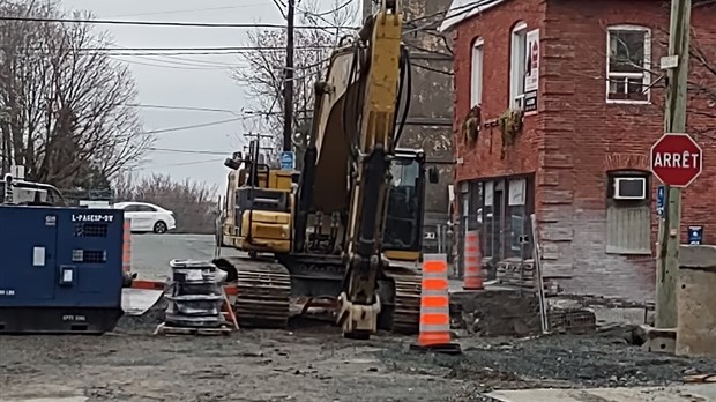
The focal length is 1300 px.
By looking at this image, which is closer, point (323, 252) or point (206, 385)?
point (206, 385)

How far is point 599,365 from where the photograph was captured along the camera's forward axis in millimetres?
14648

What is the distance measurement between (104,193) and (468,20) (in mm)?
20825

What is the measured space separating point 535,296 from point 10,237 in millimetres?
9462

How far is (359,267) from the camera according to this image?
56.9ft

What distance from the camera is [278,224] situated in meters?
19.7

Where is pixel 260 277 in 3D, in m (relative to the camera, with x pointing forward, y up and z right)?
(18.39, -1.08, -1.38)

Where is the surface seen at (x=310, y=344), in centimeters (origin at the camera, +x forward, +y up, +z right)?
(1698, -187, -62)

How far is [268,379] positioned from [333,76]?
6930 millimetres

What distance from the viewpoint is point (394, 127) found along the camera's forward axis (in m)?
17.1

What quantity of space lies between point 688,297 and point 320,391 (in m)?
6.47

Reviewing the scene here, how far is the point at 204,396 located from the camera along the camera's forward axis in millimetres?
11852

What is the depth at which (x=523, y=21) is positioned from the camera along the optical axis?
2972 cm

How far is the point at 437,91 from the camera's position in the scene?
2028 inches

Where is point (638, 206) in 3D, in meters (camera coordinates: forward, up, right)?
(28.55, -0.11, 6.14)

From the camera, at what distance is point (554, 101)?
92.8 feet

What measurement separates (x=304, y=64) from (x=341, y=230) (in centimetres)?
4167

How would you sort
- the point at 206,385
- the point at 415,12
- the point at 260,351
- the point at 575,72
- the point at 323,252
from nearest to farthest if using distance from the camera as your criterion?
the point at 206,385
the point at 260,351
the point at 323,252
the point at 575,72
the point at 415,12

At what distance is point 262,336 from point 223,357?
8.38 ft

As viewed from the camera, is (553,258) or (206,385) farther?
(553,258)

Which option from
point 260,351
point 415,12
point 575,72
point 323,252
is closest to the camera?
point 260,351

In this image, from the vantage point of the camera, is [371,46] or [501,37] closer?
[371,46]

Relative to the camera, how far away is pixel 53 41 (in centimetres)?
5003
